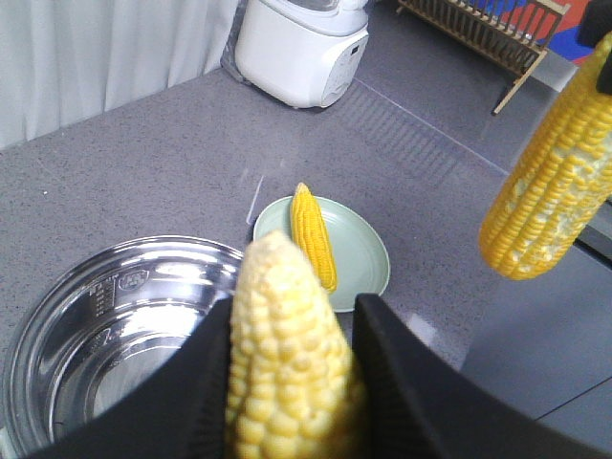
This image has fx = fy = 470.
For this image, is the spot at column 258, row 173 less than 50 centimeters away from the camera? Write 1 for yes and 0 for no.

0

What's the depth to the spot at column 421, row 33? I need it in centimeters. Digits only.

134.7

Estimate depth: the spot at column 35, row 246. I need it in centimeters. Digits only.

53.7

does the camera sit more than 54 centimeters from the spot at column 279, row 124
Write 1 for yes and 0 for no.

1

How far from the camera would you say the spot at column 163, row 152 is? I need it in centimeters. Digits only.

70.3

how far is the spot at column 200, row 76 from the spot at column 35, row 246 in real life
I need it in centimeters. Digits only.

45.0

